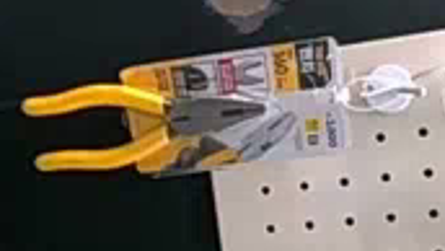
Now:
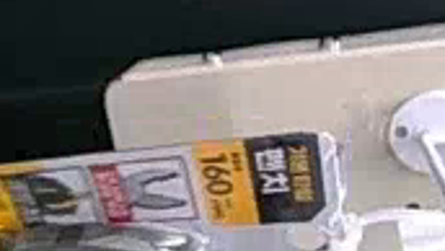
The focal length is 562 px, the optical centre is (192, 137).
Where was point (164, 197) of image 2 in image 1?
[253, 77]
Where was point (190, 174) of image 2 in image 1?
[267, 63]
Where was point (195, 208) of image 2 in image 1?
[268, 83]
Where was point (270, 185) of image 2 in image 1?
[305, 67]
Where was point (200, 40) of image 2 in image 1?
hidden
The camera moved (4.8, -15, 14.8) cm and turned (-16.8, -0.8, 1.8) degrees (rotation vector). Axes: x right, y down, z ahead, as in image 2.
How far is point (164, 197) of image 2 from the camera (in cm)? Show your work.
Same point in image 1: (253, 77)
Lens distortion: small
Without the rotation = (253, 77) rotated by (16.8, 0.8, -1.8) degrees = (261, -103)
Parallax in y = -103 - 197 = -300 px
Pixels from centre = -103 - 137 = -240 px
Depth = (focal length * move down - pixels from centre * move ahead) / parallax = (562 * (-15) - (-240) * 14.8) / (-300) = (-8430 - (-3552)) / (-300) = -4878 / (-300) = 16.3 cm
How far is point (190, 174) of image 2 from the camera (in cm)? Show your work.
Same point in image 1: (267, 63)
Lens distortion: small
Without the rotation = (267, 63) rotated by (16.8, 0.8, -1.8) degrees = (277, -120)
Parallax in y = -120 - 174 = -294 px
Pixels from centre = -120 - 137 = -257 px
Depth = (focal length * move down - pixels from centre * move ahead) / parallax = (562 * (-15) - (-257) * 14.8) / (-294) = (-8430 - (-3803.6)) / (-294) = -4626.4 / (-294) = 15.7 cm
